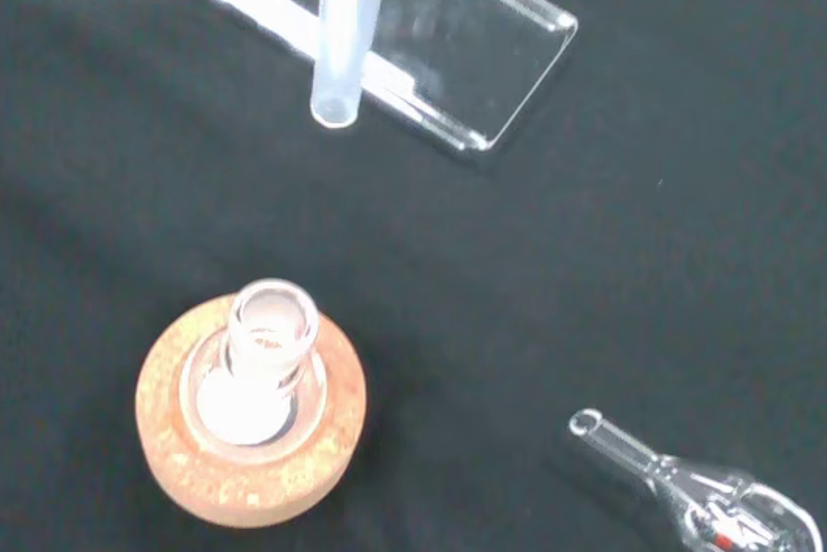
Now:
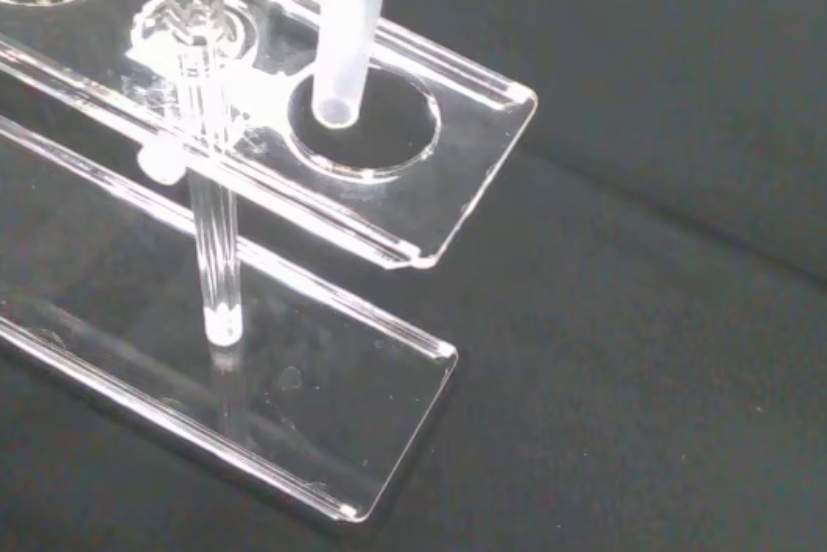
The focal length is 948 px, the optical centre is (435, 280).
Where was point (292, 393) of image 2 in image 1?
[423, 37]
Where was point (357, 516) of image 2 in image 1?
[481, 144]
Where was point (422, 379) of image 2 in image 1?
[542, 46]
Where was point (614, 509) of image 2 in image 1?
[713, 171]
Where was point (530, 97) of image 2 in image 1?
out of view
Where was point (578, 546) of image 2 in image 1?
[679, 196]
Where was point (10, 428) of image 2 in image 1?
[168, 26]
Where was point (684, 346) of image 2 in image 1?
[785, 50]
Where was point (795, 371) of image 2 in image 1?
out of view
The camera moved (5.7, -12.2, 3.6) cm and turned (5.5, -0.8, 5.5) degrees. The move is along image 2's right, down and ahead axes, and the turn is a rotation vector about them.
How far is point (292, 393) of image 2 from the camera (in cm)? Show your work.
Match in image 1: (423, 37)
Lens distortion: small
Corrected for the turn = (423, 37) rotated by (-5.5, 0.8, -5.5) degrees = (418, 133)
Parallax in y = 133 - 393 = -260 px
Pixels from centre = 133 - 280 = -147 px
Depth = (focal length × move down - pixels from centre × move ahead) / parallax = (948 × (-12.2) - (-147) × 3.6) / (-260) = (-11565.6 - (-529.2)) / (-260) = -11036.4 / (-260) = 42.4 cm
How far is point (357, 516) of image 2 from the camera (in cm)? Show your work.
Match in image 1: (481, 144)
Lens distortion: small
Corrected for the turn = (481, 144) rotated by (-5.5, 0.8, -5.5) degrees = (485, 231)
Parallax in y = 231 - 516 = -285 px
Pixels from centre = 231 - 280 = -49 px
Depth = (focal length × move down - pixels from centre × move ahead) / parallax = (948 × (-12.2) - (-49) × 3.6) / (-285) = (-11565.6 - (-176.4)) / (-285) = -11389.2 / (-285) = 40.0 cm
